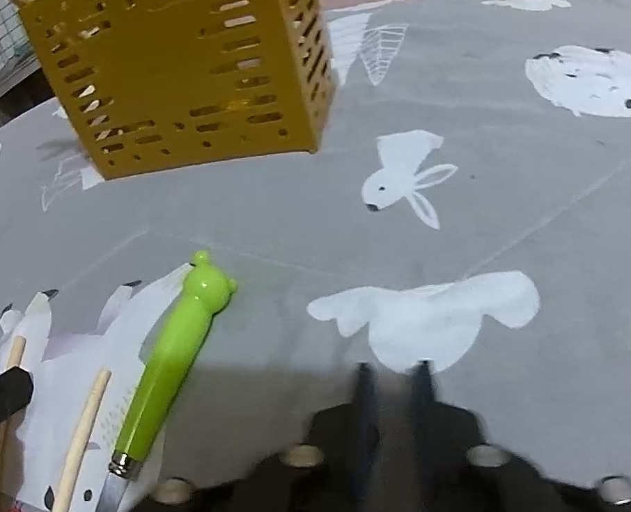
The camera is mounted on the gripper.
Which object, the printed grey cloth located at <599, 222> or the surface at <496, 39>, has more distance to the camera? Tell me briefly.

That's the surface at <496, 39>.

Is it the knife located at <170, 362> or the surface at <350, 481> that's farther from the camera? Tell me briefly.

That would be the knife located at <170, 362>.

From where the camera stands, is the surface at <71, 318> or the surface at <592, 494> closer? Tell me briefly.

The surface at <592, 494>, it seems.

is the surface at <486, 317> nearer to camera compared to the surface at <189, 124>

Yep

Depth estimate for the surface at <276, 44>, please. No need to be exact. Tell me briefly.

About 18 centimetres.

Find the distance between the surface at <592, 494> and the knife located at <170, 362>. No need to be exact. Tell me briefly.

Close to 13 centimetres.

